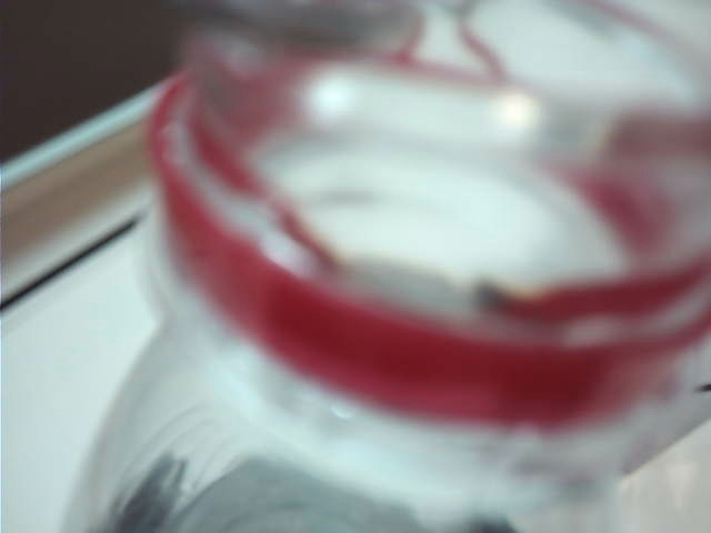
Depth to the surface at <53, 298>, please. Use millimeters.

About 340mm.

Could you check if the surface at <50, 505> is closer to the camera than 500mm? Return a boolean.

true

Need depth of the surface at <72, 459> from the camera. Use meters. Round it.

0.26m.

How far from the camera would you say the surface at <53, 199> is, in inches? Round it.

Roughly 16in from the viewpoint.

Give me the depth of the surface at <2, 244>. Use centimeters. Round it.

I'd say 38cm.

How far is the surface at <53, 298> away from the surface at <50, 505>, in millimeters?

Looks like 144mm.

